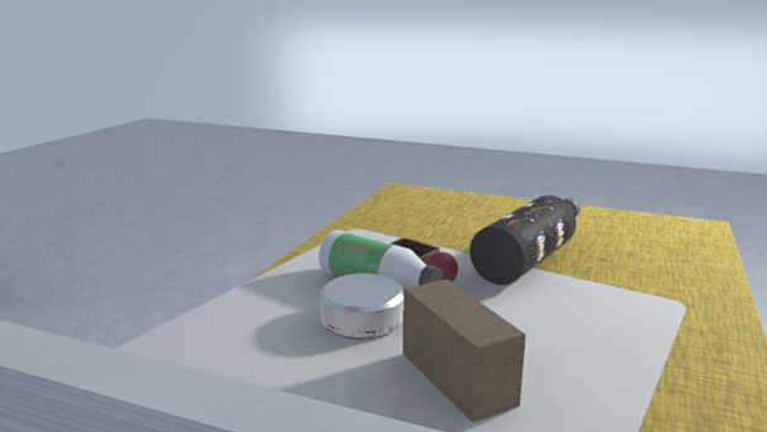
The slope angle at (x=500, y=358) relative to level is 90 degrees.
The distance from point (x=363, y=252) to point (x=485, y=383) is 25 centimeters.
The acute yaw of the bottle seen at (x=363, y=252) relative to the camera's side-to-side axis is 36 degrees.
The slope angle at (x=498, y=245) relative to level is 90 degrees.
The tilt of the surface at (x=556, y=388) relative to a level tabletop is 0 degrees.
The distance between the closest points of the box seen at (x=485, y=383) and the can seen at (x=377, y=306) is 3 centimeters.
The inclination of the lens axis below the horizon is 19 degrees.
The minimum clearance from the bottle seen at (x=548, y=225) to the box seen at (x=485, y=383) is 14 centimeters.
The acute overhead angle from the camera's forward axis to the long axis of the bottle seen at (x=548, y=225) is 37 degrees.
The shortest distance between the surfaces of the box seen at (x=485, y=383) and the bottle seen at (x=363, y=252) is 7 centimeters.
